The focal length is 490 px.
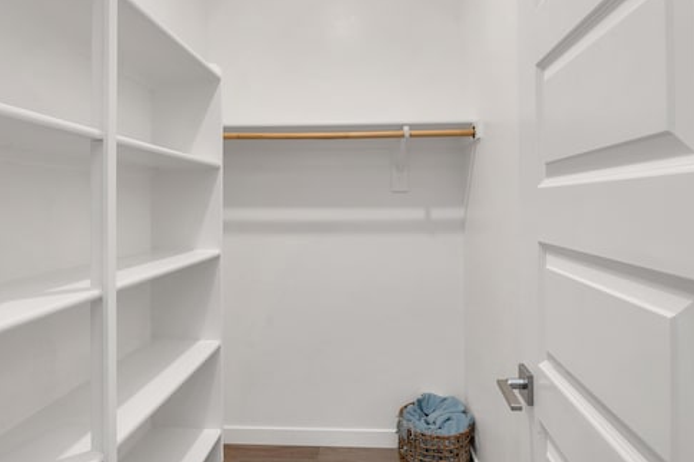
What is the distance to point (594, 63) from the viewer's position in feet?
2.01

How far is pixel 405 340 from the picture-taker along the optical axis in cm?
252

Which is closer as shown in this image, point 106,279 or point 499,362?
point 106,279

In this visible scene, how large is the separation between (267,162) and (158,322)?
956mm

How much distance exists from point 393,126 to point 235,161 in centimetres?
84

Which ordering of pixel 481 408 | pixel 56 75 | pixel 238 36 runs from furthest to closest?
pixel 238 36, pixel 481 408, pixel 56 75

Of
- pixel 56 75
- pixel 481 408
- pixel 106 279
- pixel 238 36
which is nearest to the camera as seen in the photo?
pixel 106 279

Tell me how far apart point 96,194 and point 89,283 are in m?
0.24

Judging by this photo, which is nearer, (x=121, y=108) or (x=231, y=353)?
(x=121, y=108)

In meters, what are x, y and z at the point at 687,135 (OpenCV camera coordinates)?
(0.31, -0.09, 0.44)

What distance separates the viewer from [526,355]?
95 centimetres

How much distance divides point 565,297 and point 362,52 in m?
2.02

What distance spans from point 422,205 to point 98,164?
167cm

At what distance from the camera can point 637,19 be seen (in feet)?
1.68

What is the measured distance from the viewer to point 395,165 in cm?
245

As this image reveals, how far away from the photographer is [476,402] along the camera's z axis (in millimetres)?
2215

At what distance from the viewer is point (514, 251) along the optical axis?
1551 millimetres

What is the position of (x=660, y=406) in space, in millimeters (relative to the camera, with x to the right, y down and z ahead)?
(321, 179, 505)

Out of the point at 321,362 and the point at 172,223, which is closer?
the point at 172,223

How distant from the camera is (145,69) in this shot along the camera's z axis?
1709mm

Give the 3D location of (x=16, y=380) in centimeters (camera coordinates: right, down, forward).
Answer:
(-82, 37, 124)

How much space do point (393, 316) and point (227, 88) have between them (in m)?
1.47

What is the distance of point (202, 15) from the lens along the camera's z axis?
2453 millimetres
